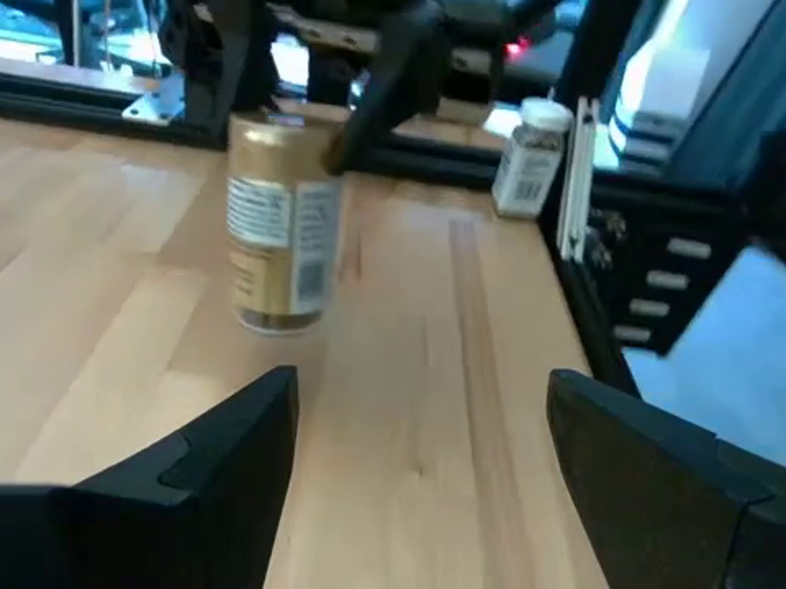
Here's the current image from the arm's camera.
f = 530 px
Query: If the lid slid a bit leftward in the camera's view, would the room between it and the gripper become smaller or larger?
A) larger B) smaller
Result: B
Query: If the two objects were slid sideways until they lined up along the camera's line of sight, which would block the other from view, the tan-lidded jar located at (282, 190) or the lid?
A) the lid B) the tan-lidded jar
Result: B
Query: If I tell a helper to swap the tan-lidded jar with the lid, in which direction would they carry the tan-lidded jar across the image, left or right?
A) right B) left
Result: A
